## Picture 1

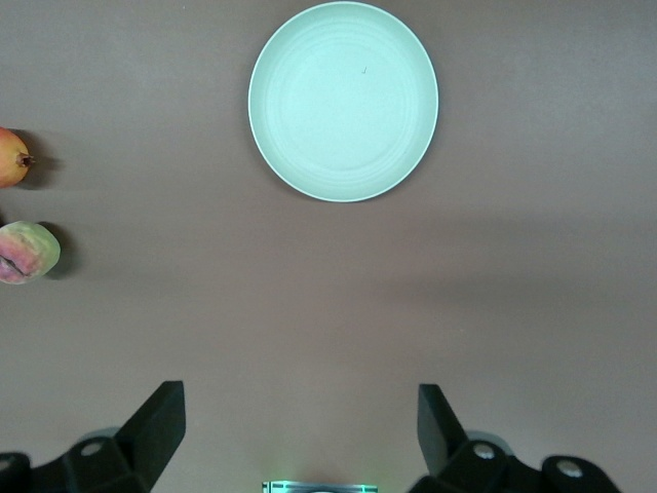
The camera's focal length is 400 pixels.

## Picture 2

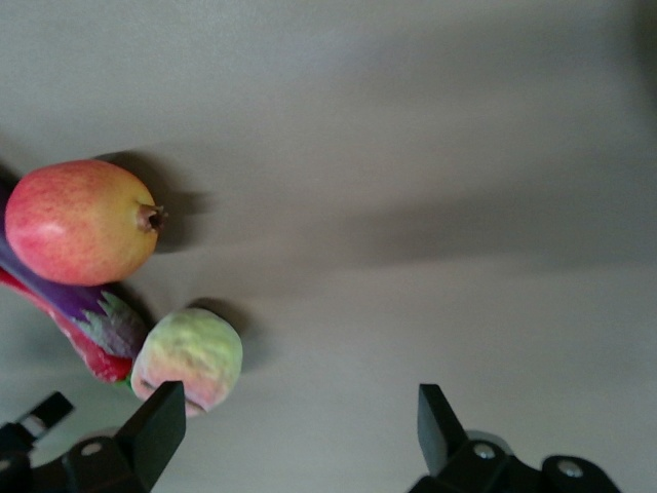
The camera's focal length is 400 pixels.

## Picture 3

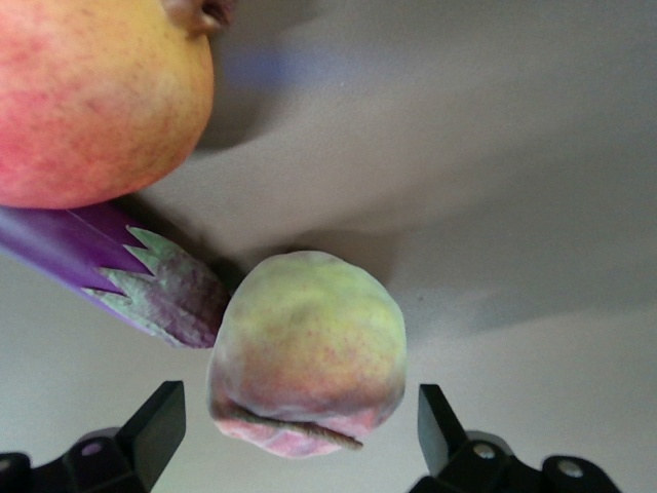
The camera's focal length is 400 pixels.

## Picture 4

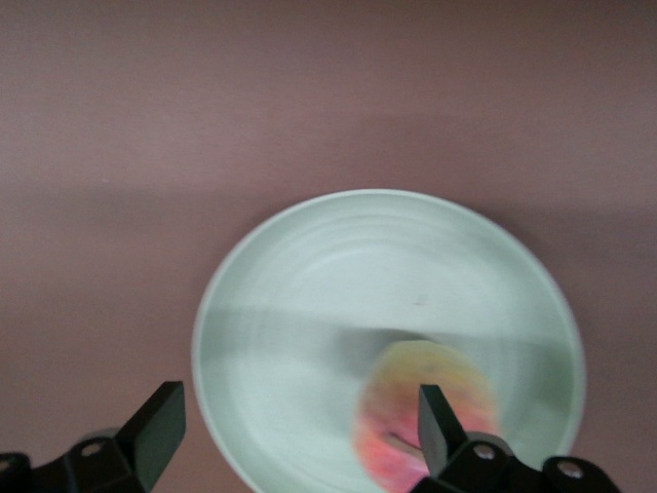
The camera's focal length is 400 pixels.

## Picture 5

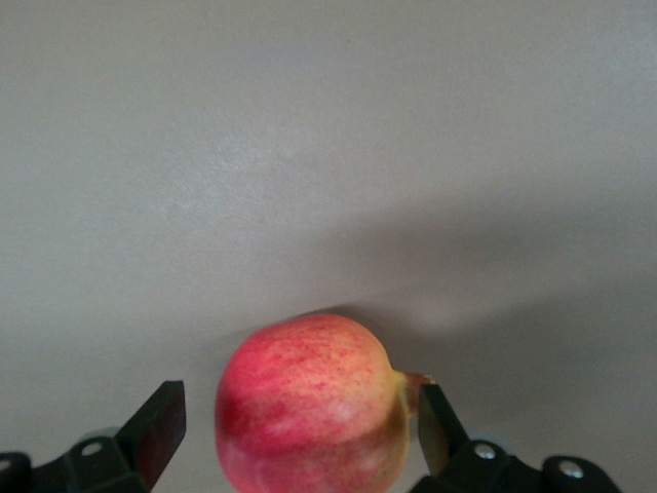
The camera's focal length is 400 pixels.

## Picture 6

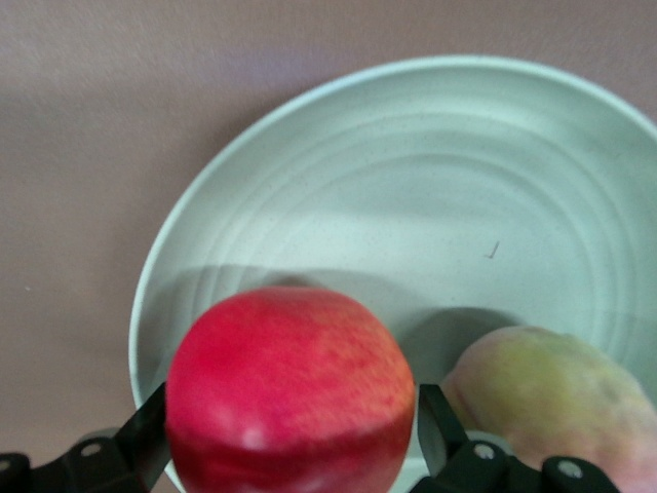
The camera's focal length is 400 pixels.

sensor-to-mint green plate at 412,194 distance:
15.2 centimetres
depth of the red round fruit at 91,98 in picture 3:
7.6 centimetres
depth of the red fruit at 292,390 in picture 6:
10.8 centimetres
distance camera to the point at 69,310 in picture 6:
16.3 centimetres
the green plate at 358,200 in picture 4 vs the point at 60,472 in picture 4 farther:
the green plate at 358,200 in picture 4
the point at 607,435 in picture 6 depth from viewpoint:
11.2 centimetres
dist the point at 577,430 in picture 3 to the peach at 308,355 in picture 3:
19.8 centimetres
